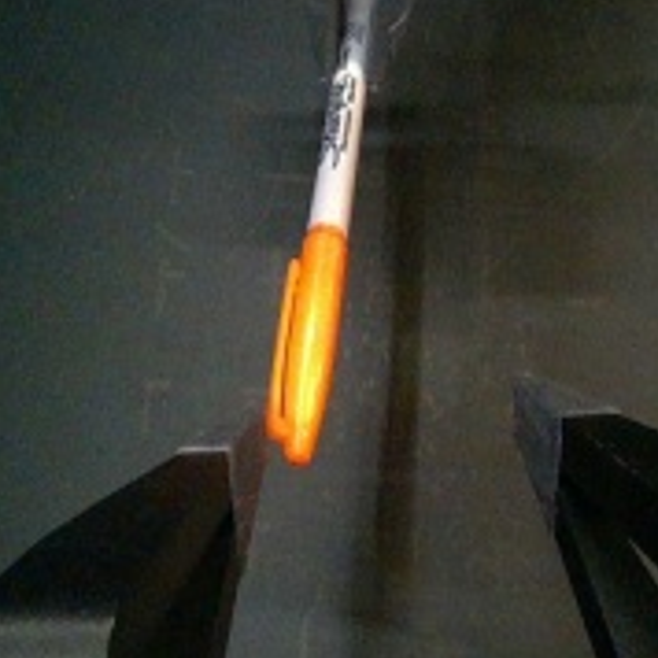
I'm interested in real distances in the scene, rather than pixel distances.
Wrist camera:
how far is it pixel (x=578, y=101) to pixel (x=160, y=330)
About 20.7 cm.
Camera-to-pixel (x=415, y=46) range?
The camera is 28.0 cm from pixel (x=415, y=46).
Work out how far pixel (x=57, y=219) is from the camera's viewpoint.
About 27.9 cm from the camera.
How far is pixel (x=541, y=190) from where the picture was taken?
Estimated at 25.4 cm.
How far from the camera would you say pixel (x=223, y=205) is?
Around 27.0 cm.
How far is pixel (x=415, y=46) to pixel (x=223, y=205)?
Around 11.0 cm, point to point.
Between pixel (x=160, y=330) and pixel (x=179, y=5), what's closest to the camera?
The closer one is pixel (x=160, y=330).
